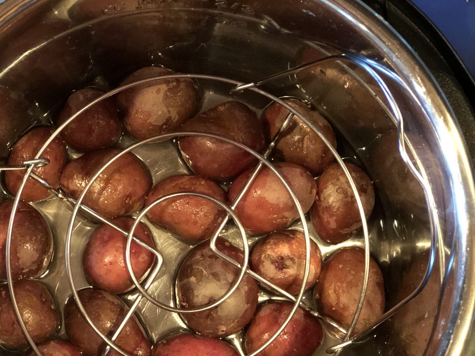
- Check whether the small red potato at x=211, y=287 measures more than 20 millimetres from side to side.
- yes
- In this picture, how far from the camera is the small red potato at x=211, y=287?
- It's 317 millimetres away.
